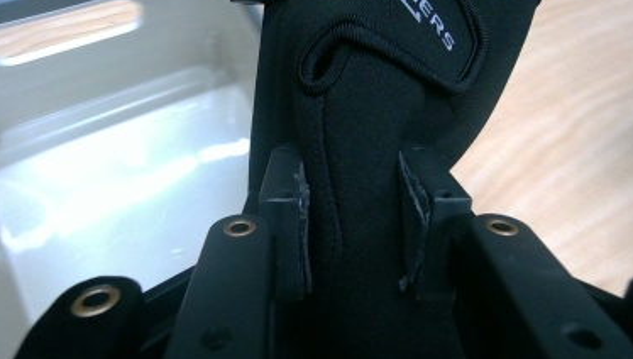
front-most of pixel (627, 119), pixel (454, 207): Pixel (454, 207).
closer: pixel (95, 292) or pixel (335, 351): Pixel (95, 292).
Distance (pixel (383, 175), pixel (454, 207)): 2.3 cm.
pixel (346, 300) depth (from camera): 9.1 cm.
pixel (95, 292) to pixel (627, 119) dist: 43.3 cm.
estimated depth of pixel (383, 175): 9.6 cm.
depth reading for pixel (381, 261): 9.3 cm.
